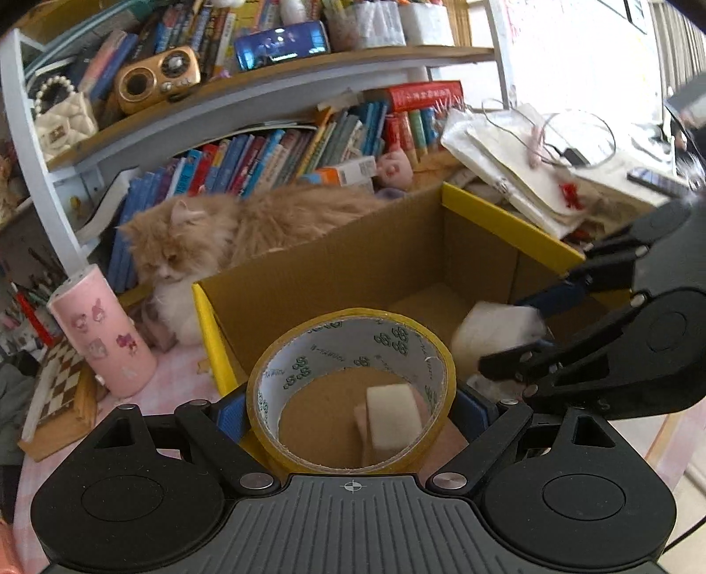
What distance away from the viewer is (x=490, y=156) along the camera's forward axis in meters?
0.469

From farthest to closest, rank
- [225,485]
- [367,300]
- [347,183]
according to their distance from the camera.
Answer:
[347,183] → [367,300] → [225,485]

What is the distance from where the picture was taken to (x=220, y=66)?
0.426m

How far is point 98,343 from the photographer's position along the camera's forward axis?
0.304 m

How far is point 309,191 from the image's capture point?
40.4 centimetres

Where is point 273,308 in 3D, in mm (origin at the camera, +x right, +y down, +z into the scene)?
(-68, 3, 268)

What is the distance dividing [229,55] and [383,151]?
369mm

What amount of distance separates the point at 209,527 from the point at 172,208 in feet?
1.371

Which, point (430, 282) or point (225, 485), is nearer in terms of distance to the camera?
point (225, 485)

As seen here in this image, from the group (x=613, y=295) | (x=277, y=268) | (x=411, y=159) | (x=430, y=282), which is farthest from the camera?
(x=411, y=159)

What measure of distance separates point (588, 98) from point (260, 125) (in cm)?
160.0

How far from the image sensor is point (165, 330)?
410 millimetres

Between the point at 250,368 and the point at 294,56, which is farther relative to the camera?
the point at 294,56

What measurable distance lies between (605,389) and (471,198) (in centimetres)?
21.8

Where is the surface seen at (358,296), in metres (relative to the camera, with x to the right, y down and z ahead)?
(0.004, -0.007, 0.313)

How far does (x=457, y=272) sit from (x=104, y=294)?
0.405 metres

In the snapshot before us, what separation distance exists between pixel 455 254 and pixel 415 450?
24.9cm

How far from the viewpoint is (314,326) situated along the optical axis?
146mm

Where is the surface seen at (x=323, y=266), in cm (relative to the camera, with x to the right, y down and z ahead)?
(-2.6, -3.2, 27.1)

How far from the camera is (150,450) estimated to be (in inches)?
2.47

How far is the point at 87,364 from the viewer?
0.360m

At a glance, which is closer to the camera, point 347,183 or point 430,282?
point 430,282

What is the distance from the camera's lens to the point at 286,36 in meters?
0.404
